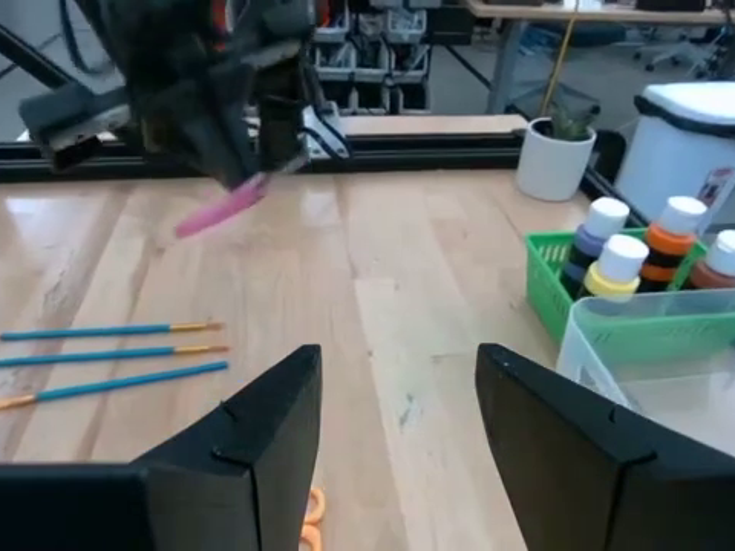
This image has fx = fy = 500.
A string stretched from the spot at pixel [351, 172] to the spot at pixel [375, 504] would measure 42 centimeters.
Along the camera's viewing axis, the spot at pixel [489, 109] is 254 centimeters out.
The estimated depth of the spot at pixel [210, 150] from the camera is 28 centimeters.
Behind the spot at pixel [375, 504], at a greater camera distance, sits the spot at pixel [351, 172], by 33 centimeters.
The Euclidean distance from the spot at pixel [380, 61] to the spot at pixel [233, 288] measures 191 centimeters.
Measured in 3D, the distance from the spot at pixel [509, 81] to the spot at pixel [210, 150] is 246 centimeters.
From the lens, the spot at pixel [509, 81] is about 244 centimeters away.
